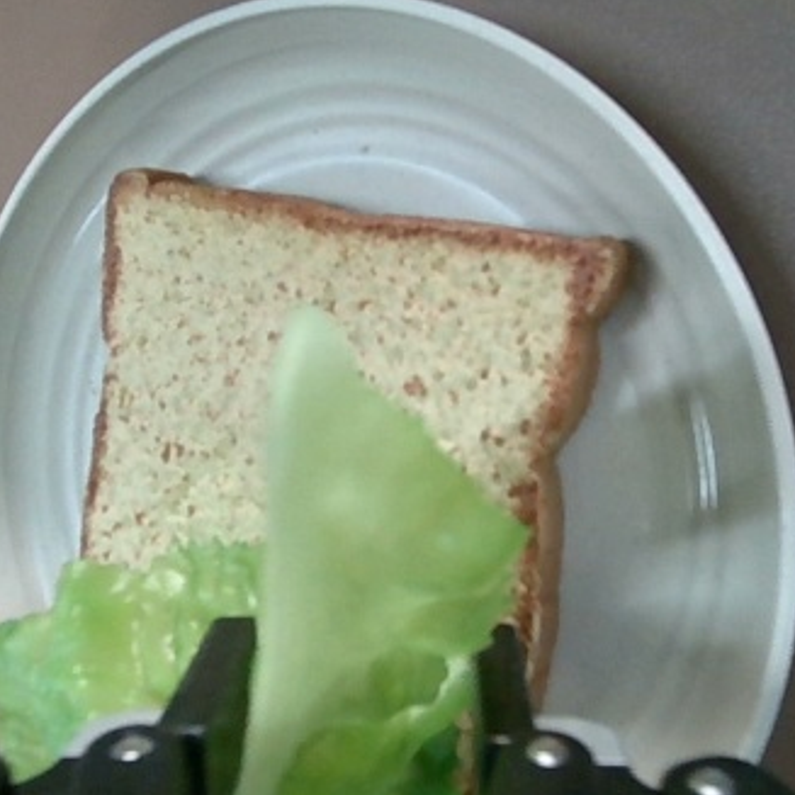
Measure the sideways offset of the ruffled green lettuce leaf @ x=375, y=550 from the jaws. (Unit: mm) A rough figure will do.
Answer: right: 3
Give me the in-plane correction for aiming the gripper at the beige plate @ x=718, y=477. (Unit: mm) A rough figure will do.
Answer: right: 63, then up: 33
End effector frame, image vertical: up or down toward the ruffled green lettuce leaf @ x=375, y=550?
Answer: up
